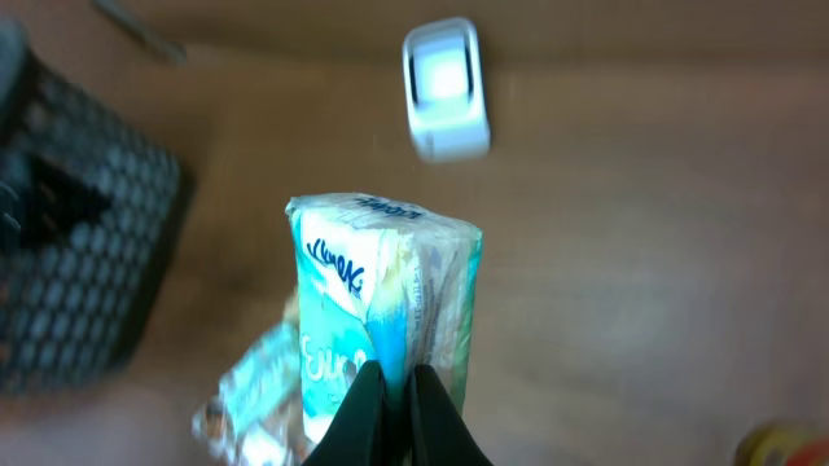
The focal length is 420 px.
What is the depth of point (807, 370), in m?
0.35
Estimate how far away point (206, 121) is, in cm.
73.4
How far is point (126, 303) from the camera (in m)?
0.58
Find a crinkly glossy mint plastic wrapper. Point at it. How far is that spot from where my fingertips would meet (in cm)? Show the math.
Where the fingertips would meet: pixel (409, 384), depth ≈ 9.5 cm
Crinkly glossy mint plastic wrapper: pixel (386, 254), depth ≈ 9.0 cm
Forward = object depth - fingertip depth = 9.0 - 9.5 = -0.5 cm
Right of the fingertips ≈ -0.5 cm
Down from the fingertips ≈ -3.0 cm
Distance = sqrt(forward^2 + right^2 + down^2) = sqrt((-0.5)^2 + (-0.5)^2 + (-3.0)^2) = 3.1 cm
